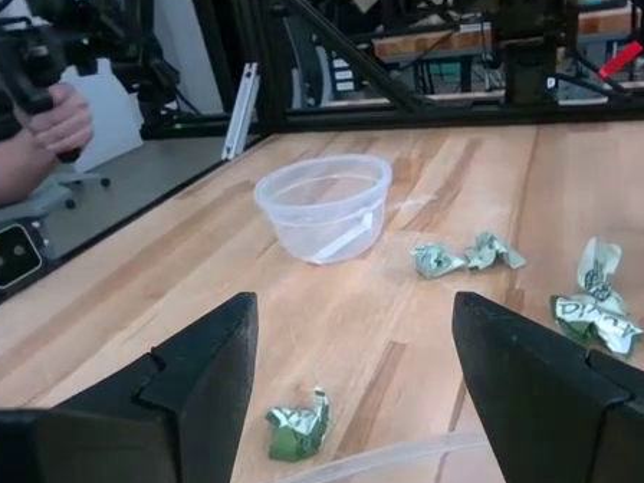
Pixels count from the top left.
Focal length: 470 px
Say the depth of the spot at pixel (9, 400).
=> Approximately 282 millimeters
Tell me: the spot at pixel (383, 204) or the spot at pixel (259, 163), which is nearer the camera?
=> The spot at pixel (383, 204)
Is the spot at pixel (477, 210) farther from the camera than the spot at pixel (199, 107), or is it the other way around?
=> The spot at pixel (199, 107)
Between the spot at pixel (302, 203) and the spot at pixel (440, 275), which is at greater depth?
=> The spot at pixel (302, 203)
